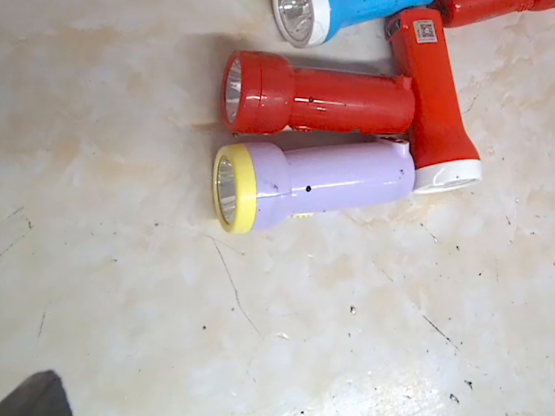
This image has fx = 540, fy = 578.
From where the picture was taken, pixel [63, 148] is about 30 cm away.
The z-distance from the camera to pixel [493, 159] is 40 cm.
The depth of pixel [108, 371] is 30 cm.
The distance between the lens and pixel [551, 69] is 42 cm.
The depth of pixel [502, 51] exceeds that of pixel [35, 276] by 11 cm.
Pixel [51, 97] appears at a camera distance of 30 cm.
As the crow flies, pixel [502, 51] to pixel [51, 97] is 33 cm.
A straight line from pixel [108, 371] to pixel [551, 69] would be 38 cm long.
